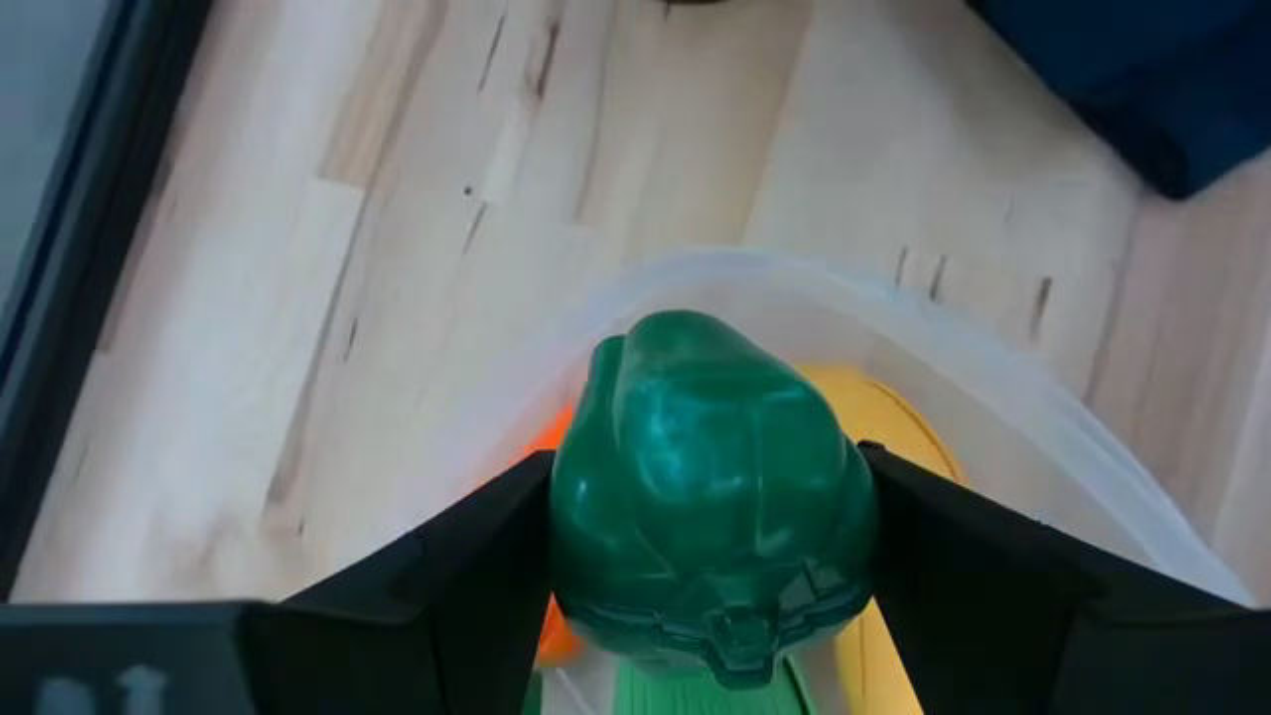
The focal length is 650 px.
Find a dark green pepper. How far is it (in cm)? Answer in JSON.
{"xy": [709, 507], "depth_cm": 7.6}
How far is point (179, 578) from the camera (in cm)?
22.3
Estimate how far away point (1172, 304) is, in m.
0.162
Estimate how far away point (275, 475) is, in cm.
21.8
